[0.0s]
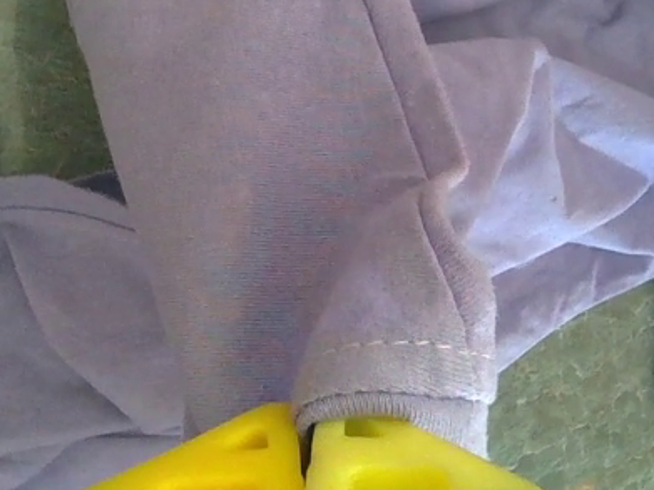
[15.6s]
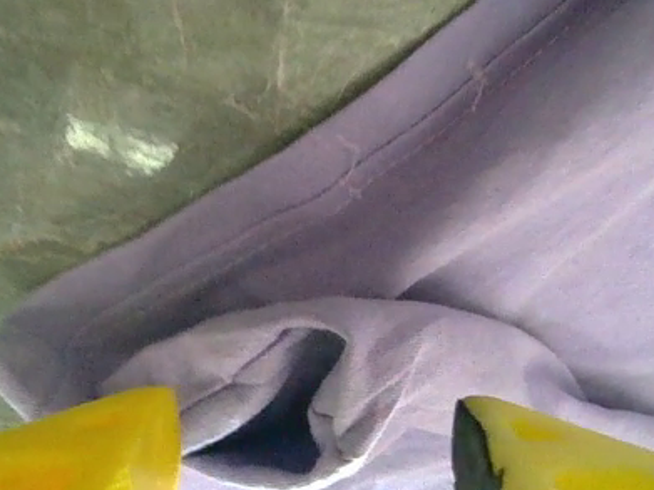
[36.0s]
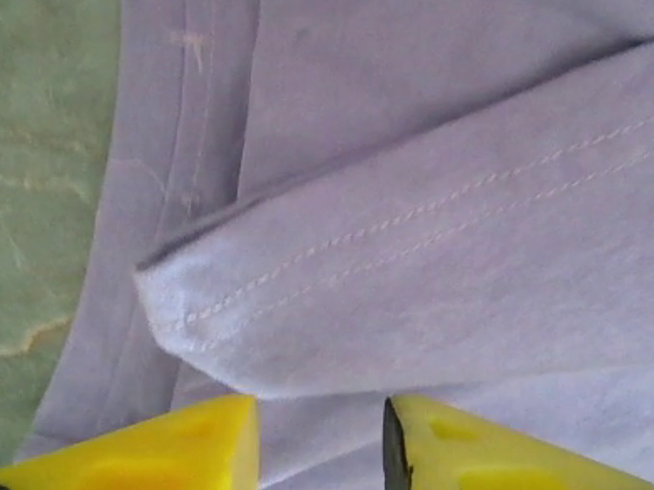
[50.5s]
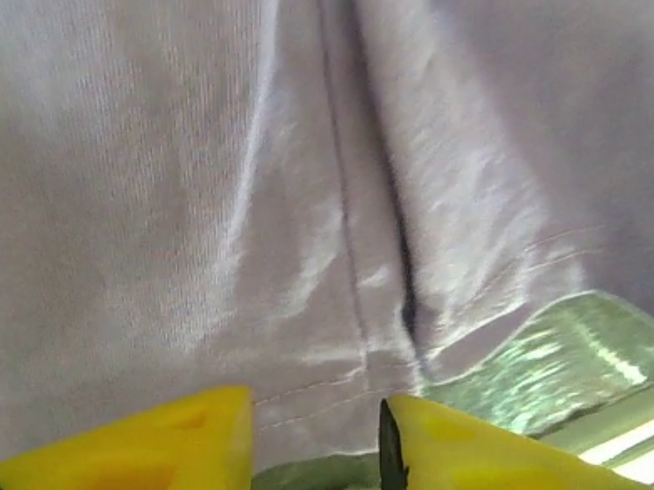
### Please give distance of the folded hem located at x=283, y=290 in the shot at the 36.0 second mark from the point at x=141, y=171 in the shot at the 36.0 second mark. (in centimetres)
About 4.2 centimeters apart.

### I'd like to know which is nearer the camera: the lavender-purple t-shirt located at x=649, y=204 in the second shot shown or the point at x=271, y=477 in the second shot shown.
The point at x=271, y=477 in the second shot shown is closer to the camera.

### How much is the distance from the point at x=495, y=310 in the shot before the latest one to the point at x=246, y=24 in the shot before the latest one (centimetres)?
They're about 7.9 centimeters apart.

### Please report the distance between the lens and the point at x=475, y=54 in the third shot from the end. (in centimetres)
Around 12.8 centimeters.

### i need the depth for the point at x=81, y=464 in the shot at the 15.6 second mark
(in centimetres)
Its depth is about 7.3 centimeters.

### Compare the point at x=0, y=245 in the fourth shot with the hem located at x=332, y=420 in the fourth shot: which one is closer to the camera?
That would be the point at x=0, y=245 in the fourth shot.

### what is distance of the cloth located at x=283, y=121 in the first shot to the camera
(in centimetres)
That's 11.9 centimeters.

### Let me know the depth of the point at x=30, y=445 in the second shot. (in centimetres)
It's 7.7 centimeters away.

